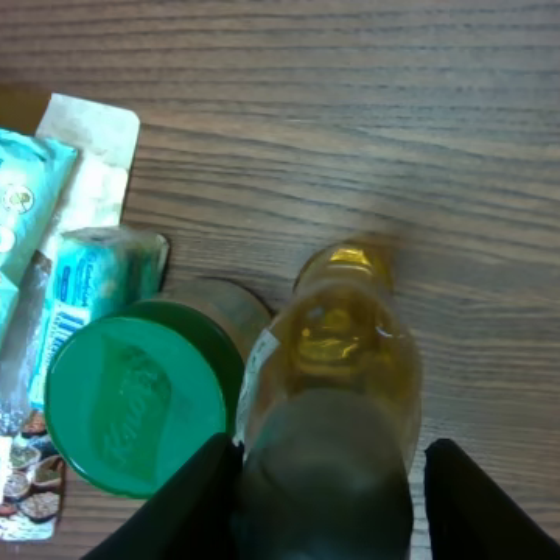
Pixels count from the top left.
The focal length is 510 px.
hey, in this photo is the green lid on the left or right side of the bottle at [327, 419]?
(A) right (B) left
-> B
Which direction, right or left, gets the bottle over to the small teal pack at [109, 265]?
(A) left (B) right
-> A
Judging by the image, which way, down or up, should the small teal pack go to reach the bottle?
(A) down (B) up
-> A
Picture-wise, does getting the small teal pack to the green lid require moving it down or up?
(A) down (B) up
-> A
